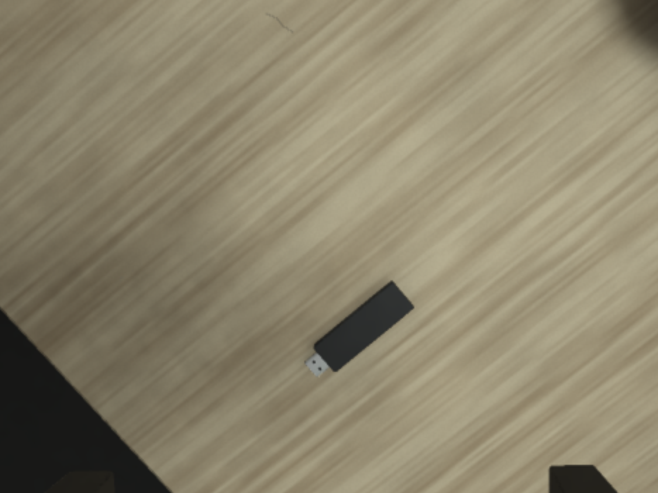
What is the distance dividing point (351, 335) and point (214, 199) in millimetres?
75

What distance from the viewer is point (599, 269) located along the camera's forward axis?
228 millimetres

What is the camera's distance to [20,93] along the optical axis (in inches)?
9.13

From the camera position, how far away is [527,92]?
0.725ft

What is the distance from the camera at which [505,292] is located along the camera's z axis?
9.11 inches

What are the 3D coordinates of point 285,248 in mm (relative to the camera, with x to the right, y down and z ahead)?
(-17, 1, 234)

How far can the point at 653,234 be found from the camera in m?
0.225

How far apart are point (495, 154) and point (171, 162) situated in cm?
12.4

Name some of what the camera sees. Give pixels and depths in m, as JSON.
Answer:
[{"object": "plug", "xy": [359, 330], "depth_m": 0.231}]

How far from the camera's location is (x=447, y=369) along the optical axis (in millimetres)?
237

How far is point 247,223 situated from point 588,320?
0.141m

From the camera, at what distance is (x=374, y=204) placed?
0.230 meters

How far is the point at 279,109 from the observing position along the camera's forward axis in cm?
22.7

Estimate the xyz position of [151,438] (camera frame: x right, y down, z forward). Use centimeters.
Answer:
(-7.1, 7.8, 24.7)
